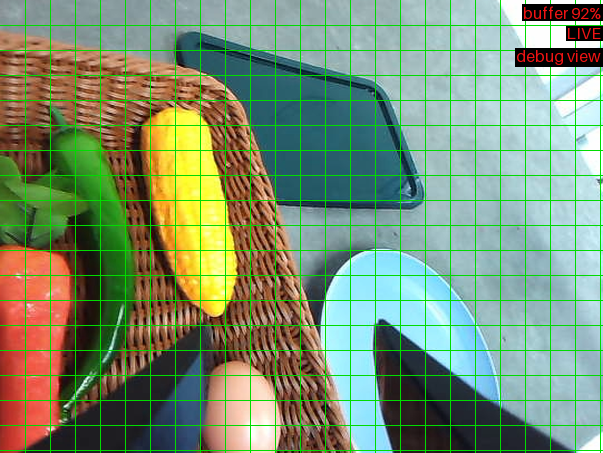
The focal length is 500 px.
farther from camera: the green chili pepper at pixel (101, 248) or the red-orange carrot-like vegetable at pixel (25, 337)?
the green chili pepper
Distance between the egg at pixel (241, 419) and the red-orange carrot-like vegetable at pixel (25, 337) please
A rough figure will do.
around 12 cm
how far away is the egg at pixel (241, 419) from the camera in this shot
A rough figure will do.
around 27 cm
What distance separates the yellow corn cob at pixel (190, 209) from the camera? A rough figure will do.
around 31 cm
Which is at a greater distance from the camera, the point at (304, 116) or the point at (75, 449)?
the point at (304, 116)
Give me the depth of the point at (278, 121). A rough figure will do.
around 47 cm
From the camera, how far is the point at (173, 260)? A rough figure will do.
around 31 cm
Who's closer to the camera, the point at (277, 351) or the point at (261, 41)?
the point at (277, 351)
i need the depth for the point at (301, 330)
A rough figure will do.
around 31 cm
